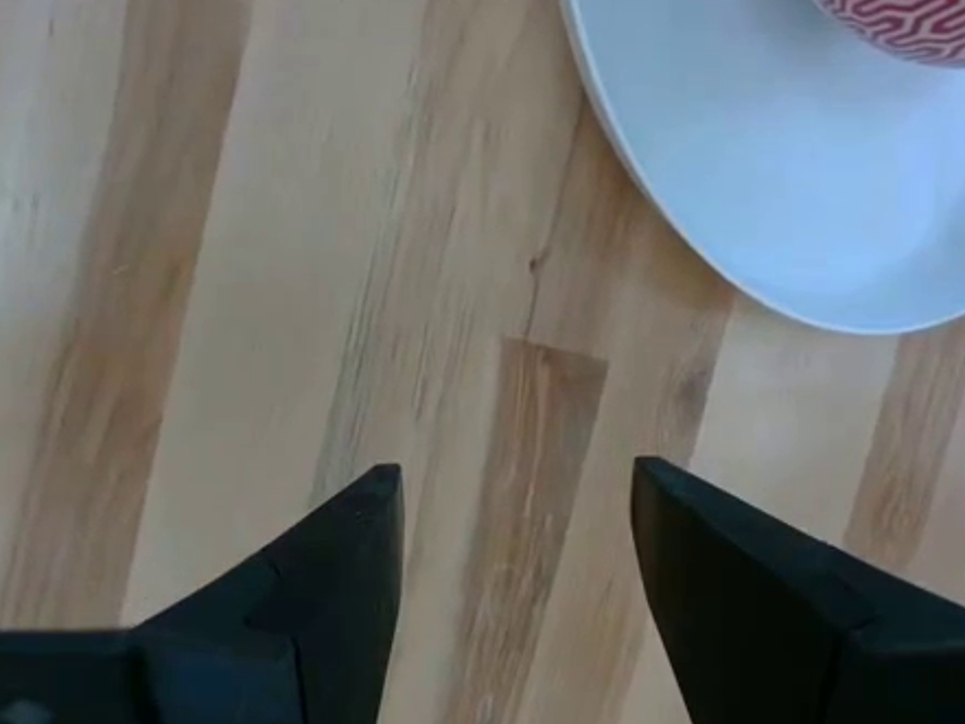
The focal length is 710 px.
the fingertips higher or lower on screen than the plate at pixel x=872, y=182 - Lower
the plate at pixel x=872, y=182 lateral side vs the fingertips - Right
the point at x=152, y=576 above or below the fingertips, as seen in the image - Below
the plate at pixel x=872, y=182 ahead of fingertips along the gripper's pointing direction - 17.2 cm
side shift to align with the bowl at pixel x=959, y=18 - 12.3 cm right
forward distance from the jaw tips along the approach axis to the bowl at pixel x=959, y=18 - 10.8 cm
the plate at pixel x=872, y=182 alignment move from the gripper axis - 14.6 cm right and 3.2 cm up
